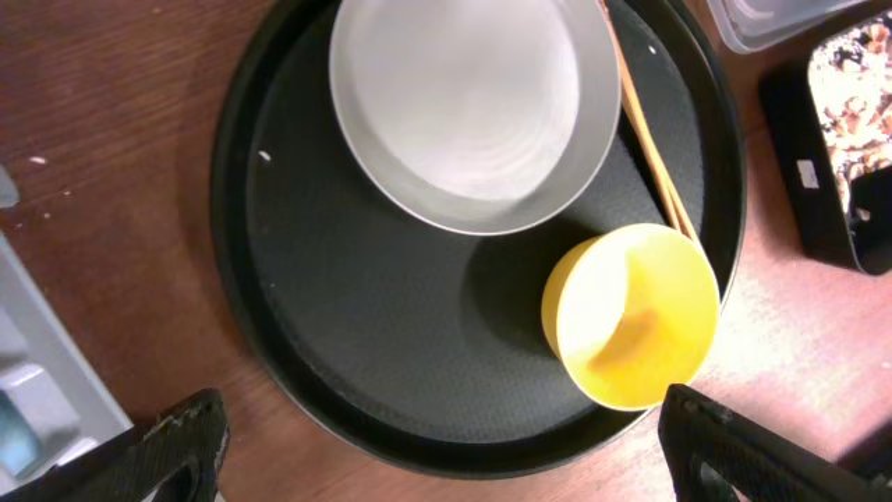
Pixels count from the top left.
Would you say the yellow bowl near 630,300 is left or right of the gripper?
The yellow bowl near 630,300? right.
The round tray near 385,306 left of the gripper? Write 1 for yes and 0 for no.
1
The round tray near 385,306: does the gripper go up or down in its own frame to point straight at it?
Go down.
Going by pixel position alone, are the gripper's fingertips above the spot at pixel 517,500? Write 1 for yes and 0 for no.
1.
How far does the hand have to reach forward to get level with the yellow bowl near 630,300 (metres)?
Around 0.214 metres forward.
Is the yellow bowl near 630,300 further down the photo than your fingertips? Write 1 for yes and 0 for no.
0.
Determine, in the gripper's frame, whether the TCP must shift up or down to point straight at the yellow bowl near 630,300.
You'd move down.
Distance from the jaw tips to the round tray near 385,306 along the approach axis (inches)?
6.9 inches from the fingertips.
